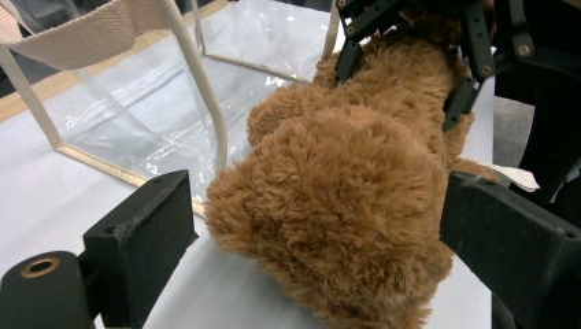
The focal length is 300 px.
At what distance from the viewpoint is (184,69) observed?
16.73 inches

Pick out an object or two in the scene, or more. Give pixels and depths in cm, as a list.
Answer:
- bag [139, 103]: 36.8 cm

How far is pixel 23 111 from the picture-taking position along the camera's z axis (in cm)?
34.9

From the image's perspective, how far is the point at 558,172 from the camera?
1.578ft

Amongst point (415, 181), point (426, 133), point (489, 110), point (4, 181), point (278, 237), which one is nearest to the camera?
point (415, 181)

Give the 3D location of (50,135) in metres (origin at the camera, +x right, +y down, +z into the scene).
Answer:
(-0.246, -0.030, 0.301)

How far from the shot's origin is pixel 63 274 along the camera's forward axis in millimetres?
56

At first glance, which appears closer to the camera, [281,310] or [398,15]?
[281,310]

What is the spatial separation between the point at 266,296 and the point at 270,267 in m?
0.079

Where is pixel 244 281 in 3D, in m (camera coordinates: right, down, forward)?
(-0.035, 0.088, 0.224)

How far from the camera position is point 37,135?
32.3 centimetres

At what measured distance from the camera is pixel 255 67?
435mm

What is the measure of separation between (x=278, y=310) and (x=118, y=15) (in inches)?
8.26

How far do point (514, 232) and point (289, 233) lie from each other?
0.089m

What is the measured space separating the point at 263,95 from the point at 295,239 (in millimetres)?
285

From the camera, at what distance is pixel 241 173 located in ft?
0.520

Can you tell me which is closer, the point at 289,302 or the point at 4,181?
the point at 289,302

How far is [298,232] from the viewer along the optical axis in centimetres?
13.6
